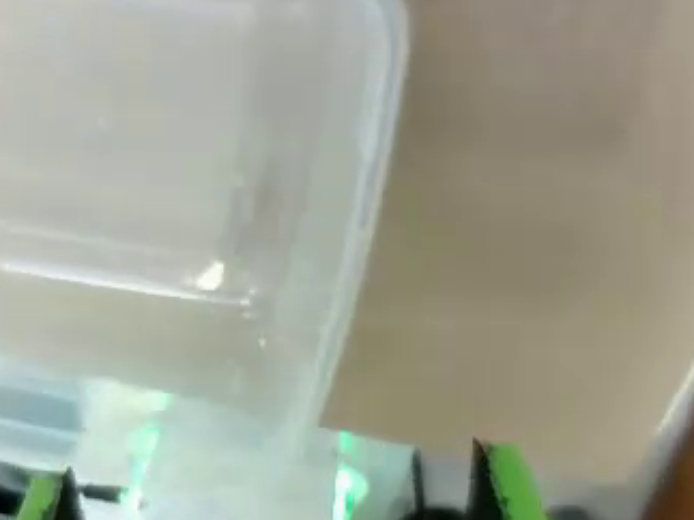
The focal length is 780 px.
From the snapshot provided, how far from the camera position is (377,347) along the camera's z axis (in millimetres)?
365

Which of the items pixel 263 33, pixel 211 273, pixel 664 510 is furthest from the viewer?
pixel 664 510

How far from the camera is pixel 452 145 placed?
0.322 metres

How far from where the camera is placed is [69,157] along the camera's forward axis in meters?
0.323

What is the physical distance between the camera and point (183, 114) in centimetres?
31.6

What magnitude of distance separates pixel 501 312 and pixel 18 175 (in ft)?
0.747

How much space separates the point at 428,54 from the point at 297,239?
0.320 ft

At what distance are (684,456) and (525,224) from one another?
150.1 cm

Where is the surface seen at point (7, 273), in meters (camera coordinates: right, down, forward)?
(-0.160, 0.005, 0.347)

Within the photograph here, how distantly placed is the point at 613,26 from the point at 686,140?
61mm

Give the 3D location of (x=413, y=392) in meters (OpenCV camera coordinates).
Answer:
(0.033, 0.064, 0.377)

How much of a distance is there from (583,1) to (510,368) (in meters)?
0.174

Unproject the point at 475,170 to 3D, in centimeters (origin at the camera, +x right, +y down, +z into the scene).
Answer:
(5.5, -3.8, 32.7)

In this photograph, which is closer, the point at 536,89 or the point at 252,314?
the point at 536,89

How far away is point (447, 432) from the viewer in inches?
15.31

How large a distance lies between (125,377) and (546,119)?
0.765 feet

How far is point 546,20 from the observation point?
29.9 centimetres

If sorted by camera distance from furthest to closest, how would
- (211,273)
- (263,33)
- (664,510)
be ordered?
(664,510), (211,273), (263,33)

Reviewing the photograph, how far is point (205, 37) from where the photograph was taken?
0.990ft

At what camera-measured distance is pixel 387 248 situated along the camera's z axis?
0.343 m

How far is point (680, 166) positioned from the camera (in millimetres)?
324

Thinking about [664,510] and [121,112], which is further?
[664,510]

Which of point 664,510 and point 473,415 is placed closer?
point 473,415
